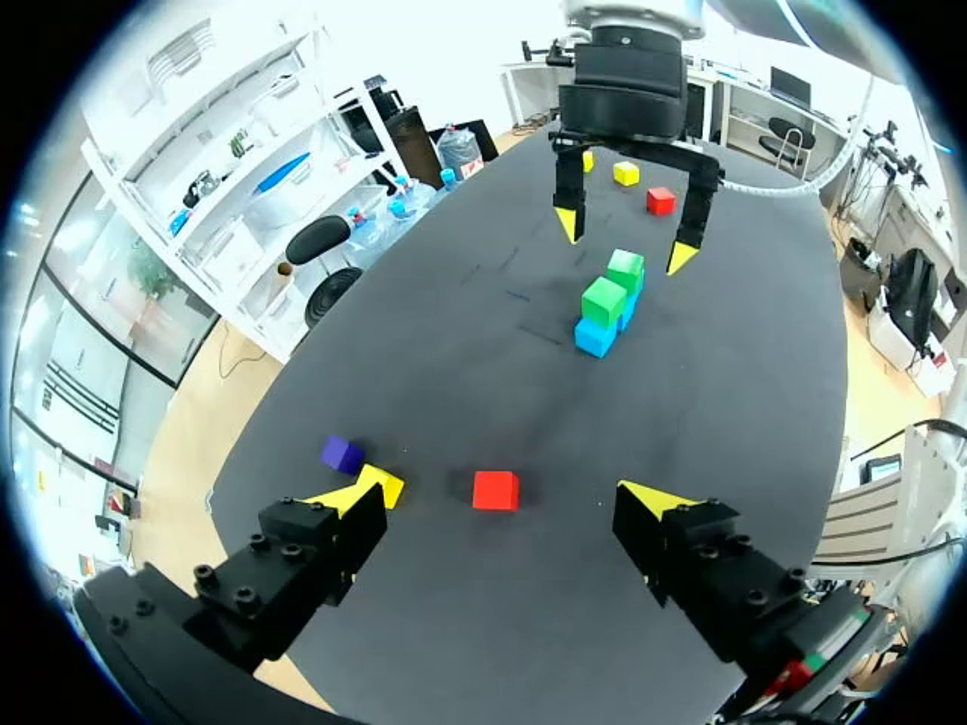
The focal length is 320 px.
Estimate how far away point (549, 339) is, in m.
0.321
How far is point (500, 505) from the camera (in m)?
0.225
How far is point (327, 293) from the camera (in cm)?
113.1
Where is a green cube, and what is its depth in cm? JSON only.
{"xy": [602, 301], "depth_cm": 25.6}
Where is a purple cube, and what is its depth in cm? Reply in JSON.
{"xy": [340, 453], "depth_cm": 27.7}
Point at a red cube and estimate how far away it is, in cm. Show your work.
Location: (494, 487)
Edge pixels: (475, 490), (519, 490)
Size in pixels = 519 - 475 = 44 px
True size ≈ 3.4 cm
Depth = focal length · true size / size in pixels = 320 · 3.4 / 44 = 24.7 cm
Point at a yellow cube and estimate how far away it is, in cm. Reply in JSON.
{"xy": [626, 172], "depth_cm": 40.6}
